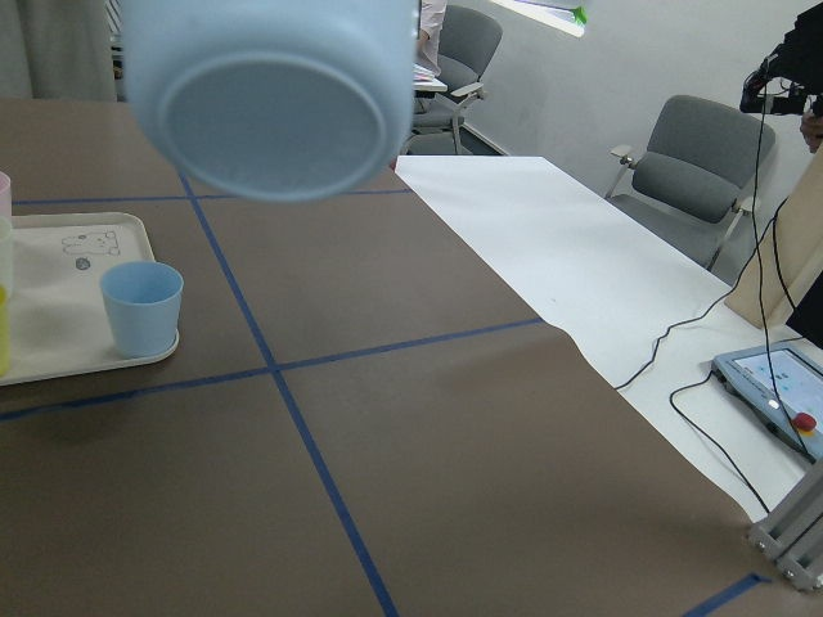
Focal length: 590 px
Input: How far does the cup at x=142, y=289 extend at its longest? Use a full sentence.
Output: At its longest, the cup at x=142, y=289 measures roughly 9.9 cm.
